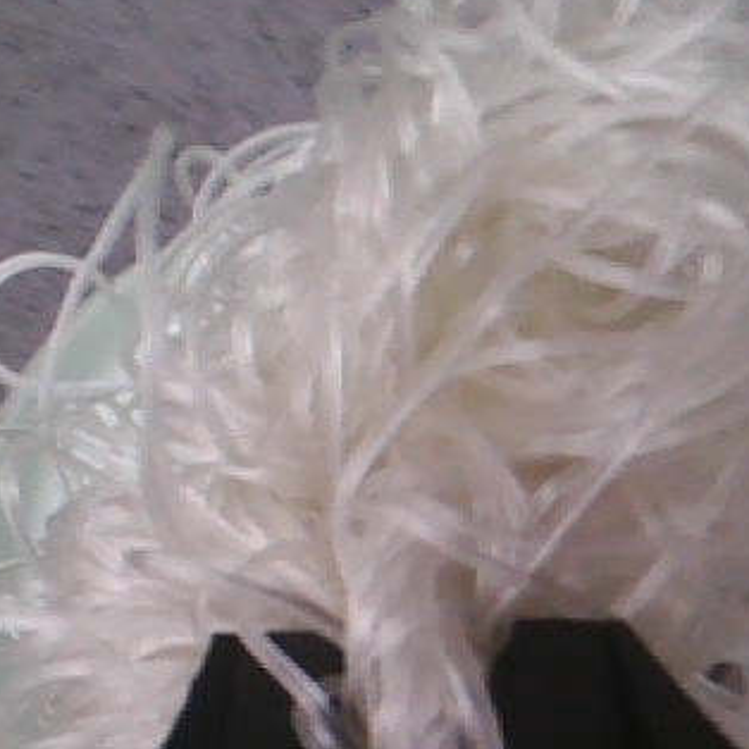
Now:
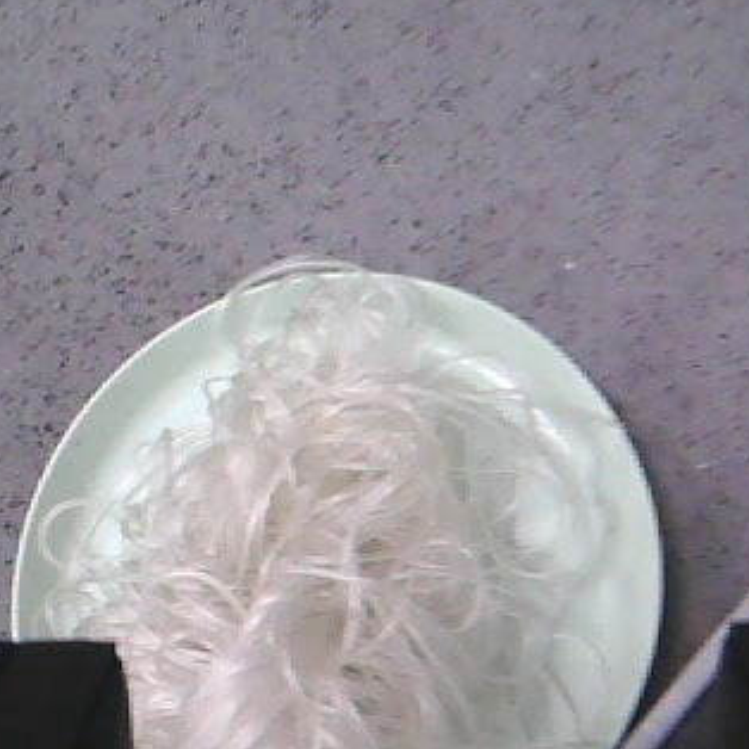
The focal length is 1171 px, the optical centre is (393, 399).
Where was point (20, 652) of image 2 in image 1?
on the gripper
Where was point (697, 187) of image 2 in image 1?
hidden
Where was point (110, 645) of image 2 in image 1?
on the gripper
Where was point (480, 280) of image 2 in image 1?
hidden
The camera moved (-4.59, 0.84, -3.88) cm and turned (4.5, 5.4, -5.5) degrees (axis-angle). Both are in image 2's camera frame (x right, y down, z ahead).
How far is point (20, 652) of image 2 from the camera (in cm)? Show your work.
Match in image 1: it moves with the camera, so can't triangulate
Depth by eye ≈ 11.6 cm
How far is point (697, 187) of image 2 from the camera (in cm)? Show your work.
Match in image 1: hidden, so can't triangulate
Depth by eye ≈ 38.3 cm
